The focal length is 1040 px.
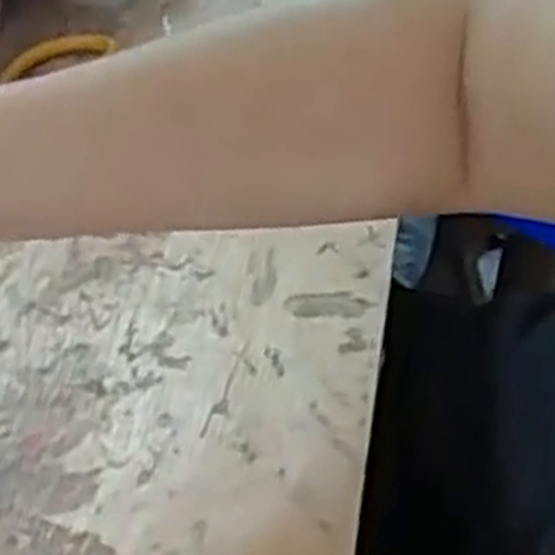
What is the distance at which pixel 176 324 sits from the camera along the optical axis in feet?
1.677

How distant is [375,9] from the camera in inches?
13.66

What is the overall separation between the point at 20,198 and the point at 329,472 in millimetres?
184

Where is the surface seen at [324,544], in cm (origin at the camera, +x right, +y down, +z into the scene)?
(1.8, 10.4, 43.2)

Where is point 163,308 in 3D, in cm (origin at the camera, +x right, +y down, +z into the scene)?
(-5.6, 1.5, 51.9)

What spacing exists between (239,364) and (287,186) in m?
0.144

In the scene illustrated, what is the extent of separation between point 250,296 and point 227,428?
73 millimetres

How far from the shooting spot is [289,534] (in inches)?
17.15

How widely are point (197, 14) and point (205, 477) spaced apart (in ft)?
1.173

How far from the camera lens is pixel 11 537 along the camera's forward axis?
1.450ft

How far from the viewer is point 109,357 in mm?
497

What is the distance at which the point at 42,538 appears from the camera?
17.37 inches

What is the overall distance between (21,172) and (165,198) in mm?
51

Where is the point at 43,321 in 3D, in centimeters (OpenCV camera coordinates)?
(-11.5, 2.1, 51.5)

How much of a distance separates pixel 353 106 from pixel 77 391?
0.212 metres

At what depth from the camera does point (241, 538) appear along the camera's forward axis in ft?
1.431

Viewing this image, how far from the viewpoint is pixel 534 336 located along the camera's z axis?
65.2 cm

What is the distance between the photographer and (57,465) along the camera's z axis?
1.518 ft
